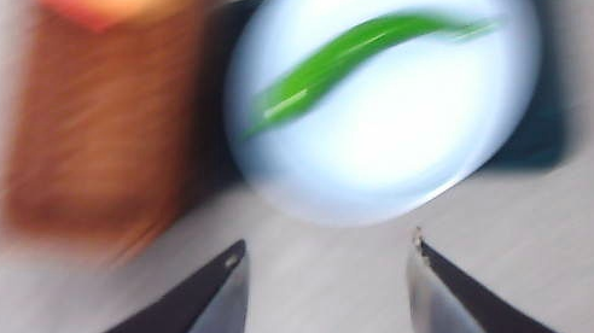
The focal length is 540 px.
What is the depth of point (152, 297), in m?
0.44
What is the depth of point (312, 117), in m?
0.40
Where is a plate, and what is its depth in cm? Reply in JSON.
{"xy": [466, 152], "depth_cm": 34.1}
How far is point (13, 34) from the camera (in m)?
0.60
